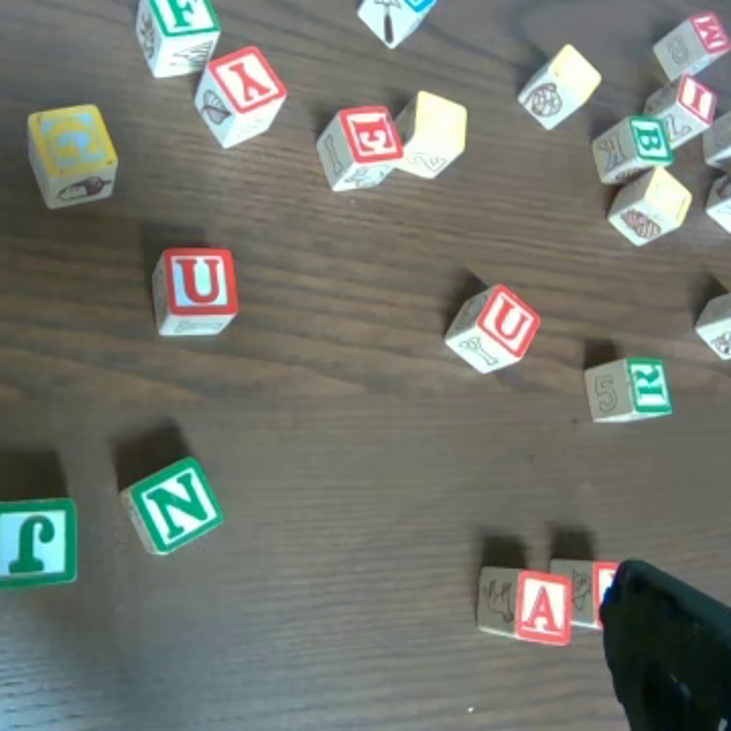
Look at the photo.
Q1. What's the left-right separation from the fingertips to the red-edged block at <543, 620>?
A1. right: 121 millimeters

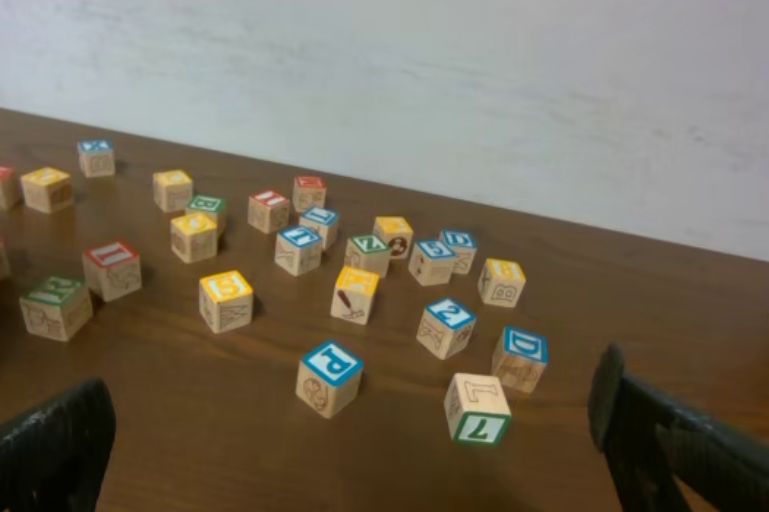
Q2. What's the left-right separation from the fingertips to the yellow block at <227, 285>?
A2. left: 89 millimeters

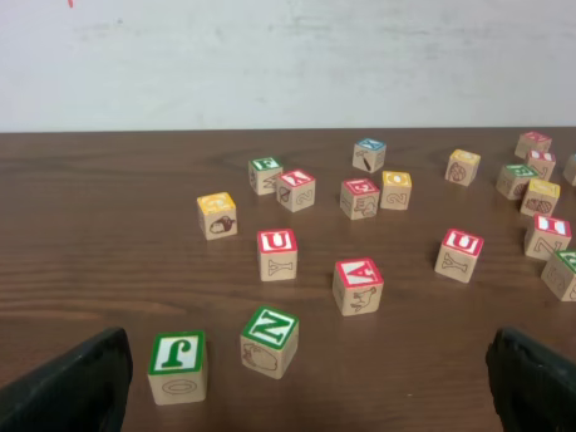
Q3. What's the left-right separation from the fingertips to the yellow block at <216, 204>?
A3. left: 83 millimeters

